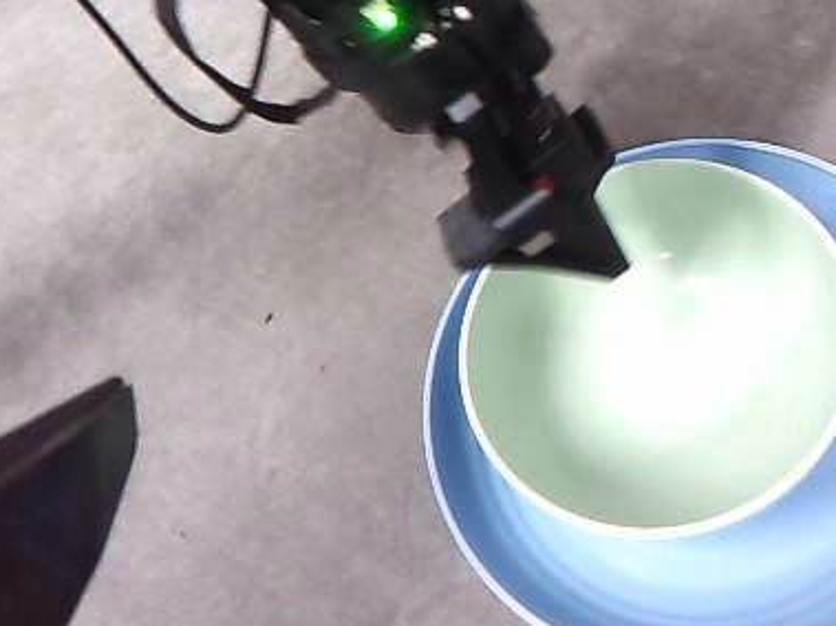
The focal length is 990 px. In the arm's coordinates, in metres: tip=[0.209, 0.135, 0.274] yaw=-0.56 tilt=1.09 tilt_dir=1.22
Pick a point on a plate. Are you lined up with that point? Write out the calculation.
Plate: at (828, 552)
Where the gripper would land if lowered straight down: below the picture
Error right in the picture ~ 0.021 m
Error up in the picture ~ 0.055 m
Picture right, in the arm's axes = (cos(yaw), sin(yaw)) = (cos(-0.56), sin(-0.56)) = (0.847, -0.531)
Picture up, in the arm's axes = (-sin(yaw), cos(yaw)) = (0.531, 0.847)
Move = error right * picture right + error up * picture up = 0.021 * (0.847, -0.531) + 0.055 * (0.531, 0.847) = (0.047, 0.035) m
New position = tip + move = (0.209, 0.135) + (0.047, 0.035) = (0.256, 0.170) m
Distance to move = sqrt(0.047**2 + 0.035**2) = 0.059 m
Lined up (within 0.02 m)? 0.059 >= 0.02, so no
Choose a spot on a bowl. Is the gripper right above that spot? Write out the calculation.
Bowl: at (660, 349)
Where the gripper would land if lowered straight down: below the picture
Error right in the picture ~ -0.025 m
Error up in the picture ~ 0.134 m
Picture right, in the arm's axes = (cos(yaw), sin(yaw)) = (cos(-0.56), sin(-0.56)) = (0.847, -0.531)
Picture up, in the arm's axes = (-sin(yaw), cos(yaw)) = (0.531, 0.847)
Move = error right * picture right + error up * picture up = -0.025 * (0.847, -0.531) + 0.134 * (0.531, 0.847) = (0.050, 0.127) m
New position = tip + move = (0.209, 0.135) + (0.050, 0.127) = (0.259, 0.262) m
Distance to move = sqrt(0.050**2 + 0.127**2) = 0.136 m
Lined up (within 0.02 m)? 0.136 >= 0.02, so no
